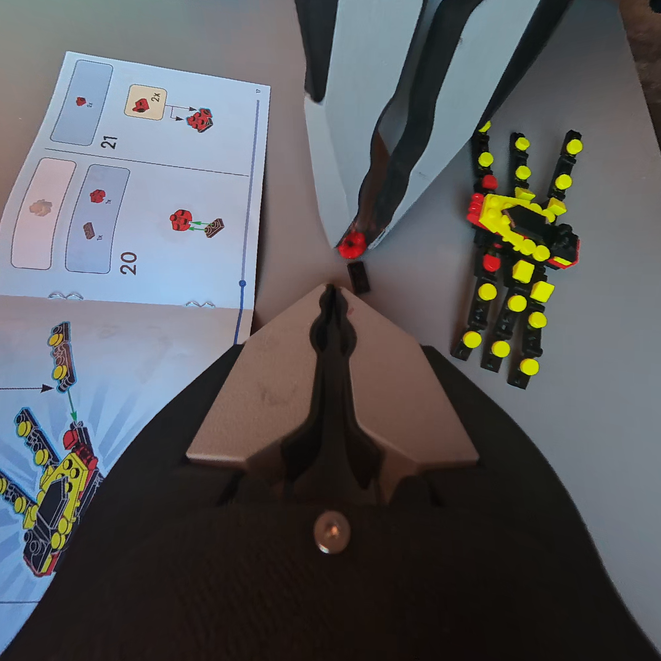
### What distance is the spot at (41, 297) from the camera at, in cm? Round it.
13 cm

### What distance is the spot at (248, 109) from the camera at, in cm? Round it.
17 cm

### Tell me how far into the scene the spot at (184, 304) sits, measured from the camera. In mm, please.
140 mm

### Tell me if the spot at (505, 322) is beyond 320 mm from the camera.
No

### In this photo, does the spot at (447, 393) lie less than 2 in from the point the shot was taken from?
No

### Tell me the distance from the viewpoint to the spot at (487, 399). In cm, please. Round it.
8 cm

